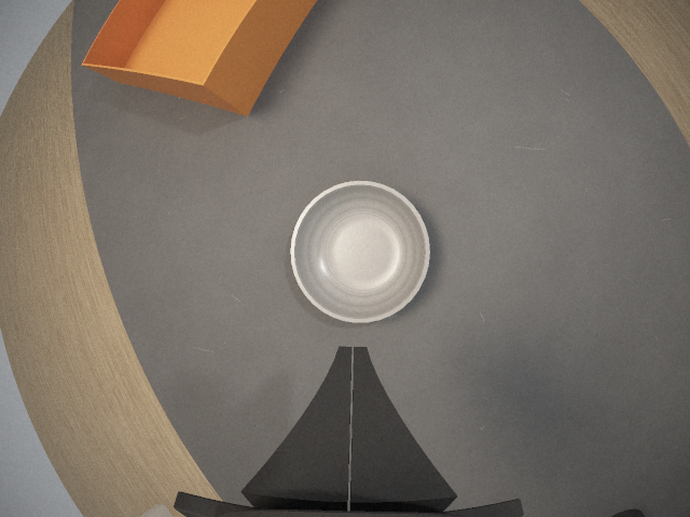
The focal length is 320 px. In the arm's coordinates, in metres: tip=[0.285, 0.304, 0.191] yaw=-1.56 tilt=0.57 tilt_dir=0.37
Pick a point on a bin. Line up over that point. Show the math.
Bin: at (195, 46)
Going straight down, the gripper lands at: (388, 309)
Error right in the picture ~ -0.225 m
Error up in the picture ~ 0.289 m
Picture right, in the arm's axes = (cos(yaw), sin(yaw)) = (cos(-1.56), sin(-1.56)) = (0.011, -1.000)
Picture up, in the arm's axes = (-sin(yaw), cos(yaw)) = (1.000, 0.011)
Move = error right * picture right + error up * picture up = -0.225 * (0.011, -1.000) + 0.289 * (1.000, 0.011) = (0.287, 0.228) m
Target = tip + move = (0.285, 0.304) + (0.287, 0.228) = (0.572, 0.532) m
Length of the move = sqrt(0.287**2 + 0.228**2) = 0.367 m
Lined up before moving (within 0.02 m)? 0.367 >= 0.02, so no
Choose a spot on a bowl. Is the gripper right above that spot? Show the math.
Bowl: at (360, 251)
Going straight down, the gripper lands at: (388, 309)
Error right in the picture ~ -0.024 m
Error up in the picture ~ 0.042 m
Picture right, in the arm's axes = (cos(yaw), sin(yaw)) = (cos(-1.56), sin(-1.56)) = (0.011, -1.000)
Picture up, in the arm's axes = (-sin(yaw), cos(yaw)) = (1.000, 0.011)
Move = error right * picture right + error up * picture up = -0.024 * (0.011, -1.000) + 0.042 * (1.000, 0.011) = (0.042, 0.024) m
Target = tip + move = (0.285, 0.304) + (0.042, 0.024) = (0.327, 0.328) m
Length of the move = sqrt(0.042**2 + 0.024**2) = 0.048 m
Lined up (within 0.02 m)? 0.048 >= 0.02, so no
